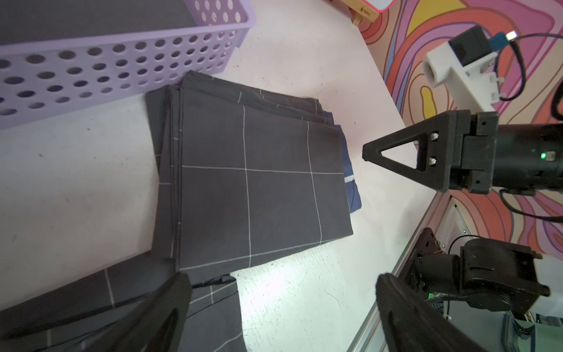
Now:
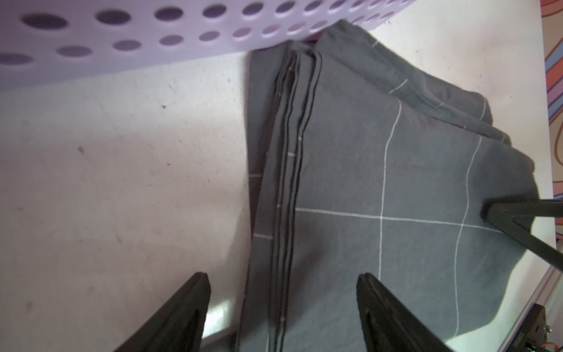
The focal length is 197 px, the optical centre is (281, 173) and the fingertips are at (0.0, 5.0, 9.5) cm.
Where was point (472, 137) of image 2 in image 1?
[302, 122]
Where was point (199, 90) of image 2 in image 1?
[110, 118]
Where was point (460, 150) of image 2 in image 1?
[297, 129]
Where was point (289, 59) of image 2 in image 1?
[168, 93]
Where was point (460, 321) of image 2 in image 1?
[322, 231]
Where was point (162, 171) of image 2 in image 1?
[91, 161]
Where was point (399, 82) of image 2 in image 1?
[236, 95]
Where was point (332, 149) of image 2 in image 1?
[203, 133]
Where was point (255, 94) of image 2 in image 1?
[152, 113]
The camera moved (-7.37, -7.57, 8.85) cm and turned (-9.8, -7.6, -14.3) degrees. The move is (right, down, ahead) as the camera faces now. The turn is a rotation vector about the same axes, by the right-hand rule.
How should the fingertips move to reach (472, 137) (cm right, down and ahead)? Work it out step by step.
Same point in image 1: (302, 122)
Lens distortion: small
Corrected for the turn = (302, 122) rotated by (9.8, 7.6, 14.3) degrees = (348, 93)
Disparity in x = 348 - 472 = -124 px
Pixels from centre = 348 - 281 = 67 px
Depth = (focal length * move right - pixels from centre * move ahead) / disparity = (197 * (-7.37) - 67 * 8.85) / (-124) = (-1451.89 - 592.95) / (-124) = -2044.84 / (-124) = 16.5 cm
Right of the camera: about 16.1 cm
Down from the camera: about -2.8 cm
Offset = (right, down, depth) - fingertips = (16.1, -2.8, 16.5) - (0.0, 5.0, 9.5) = (16.1, -7.8, 7.0) cm
Between the fingers? no
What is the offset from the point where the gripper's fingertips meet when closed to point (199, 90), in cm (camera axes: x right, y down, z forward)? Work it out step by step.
Same point in image 1: (110, 118)
Lens distortion: small
Corrected for the turn = (110, 118) rotated by (9.8, 7.6, 14.3) degrees = (162, 49)
Disparity in y = 49 - 90 = -41 px
Pixels from centre = 49 - 173 = -124 px
Depth = (focal length * move down - pixels from centre * move ahead) / disparity = (197 * (-7.57) - (-124) * 8.85) / (-41) = (-1491.29 - (-1097.4)) / (-41) = -393.89 / (-41) = 9.6 cm
Right of the camera: about -4.0 cm
Down from the camera: about -3.8 cm
Offset = (right, down, depth) - fingertips = (-4.0, -3.8, 9.6) - (0.0, 5.0, 9.5) = (-4.0, -8.8, 0.1) cm
Between the fingers? no
